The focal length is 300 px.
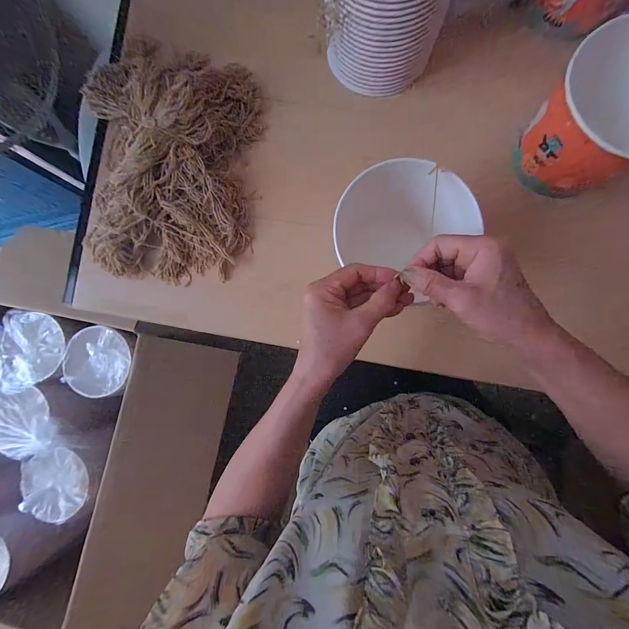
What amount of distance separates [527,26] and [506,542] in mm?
658

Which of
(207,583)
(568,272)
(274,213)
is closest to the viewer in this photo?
(207,583)

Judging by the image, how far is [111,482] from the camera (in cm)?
69.8

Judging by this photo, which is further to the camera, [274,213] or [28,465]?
[28,465]

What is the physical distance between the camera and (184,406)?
0.766 metres

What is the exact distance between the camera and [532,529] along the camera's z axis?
0.230 m

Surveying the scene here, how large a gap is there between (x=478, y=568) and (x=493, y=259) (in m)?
0.228

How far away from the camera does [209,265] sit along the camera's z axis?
490 millimetres

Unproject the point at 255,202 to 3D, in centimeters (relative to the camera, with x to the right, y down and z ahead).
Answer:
(-9.6, -18.3, 49.7)

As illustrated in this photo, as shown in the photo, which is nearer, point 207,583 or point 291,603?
point 291,603

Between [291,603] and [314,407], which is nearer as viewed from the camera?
[291,603]

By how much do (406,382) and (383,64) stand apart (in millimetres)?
488

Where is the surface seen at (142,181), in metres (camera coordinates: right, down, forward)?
(-0.254, -0.196, 0.448)

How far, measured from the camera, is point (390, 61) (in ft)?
1.459

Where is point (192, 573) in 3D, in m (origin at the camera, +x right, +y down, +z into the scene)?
(-0.109, 0.231, 0.272)

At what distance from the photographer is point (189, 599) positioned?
26.1 cm

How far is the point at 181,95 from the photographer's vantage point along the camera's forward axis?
1.403 ft

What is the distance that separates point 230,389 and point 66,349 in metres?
0.396

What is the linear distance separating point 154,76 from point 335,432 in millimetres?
601

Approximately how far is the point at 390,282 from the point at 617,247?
51.9cm

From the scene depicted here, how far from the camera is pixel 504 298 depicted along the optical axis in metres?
0.246

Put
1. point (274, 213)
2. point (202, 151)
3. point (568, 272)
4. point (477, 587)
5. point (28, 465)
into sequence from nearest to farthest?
point (477, 587), point (202, 151), point (274, 213), point (568, 272), point (28, 465)

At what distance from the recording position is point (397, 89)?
0.489 meters
